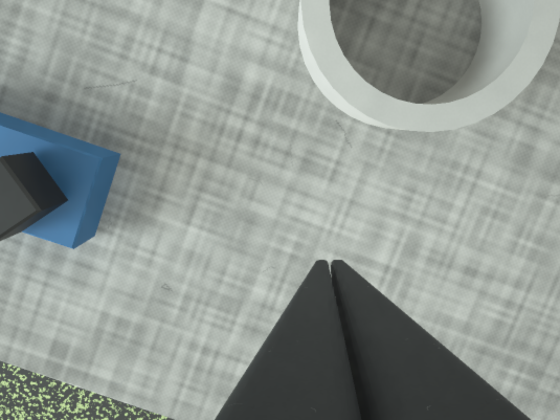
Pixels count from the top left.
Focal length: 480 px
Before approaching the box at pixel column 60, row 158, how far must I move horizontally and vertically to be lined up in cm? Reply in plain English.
11.1cm to the left and 3.4cm up to line up with the box at pixel column 60, row 158.
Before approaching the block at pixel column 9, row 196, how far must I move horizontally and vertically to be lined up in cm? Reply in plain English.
11.8cm to the left and 2.3cm up to line up with the block at pixel column 9, row 196.
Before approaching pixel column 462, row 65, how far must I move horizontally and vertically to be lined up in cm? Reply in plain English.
6.7cm to the right and 7.5cm up to line up with pixel column 462, row 65.
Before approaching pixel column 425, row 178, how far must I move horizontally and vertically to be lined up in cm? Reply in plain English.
5.1cm to the right and 2.2cm up to line up with pixel column 425, row 178.
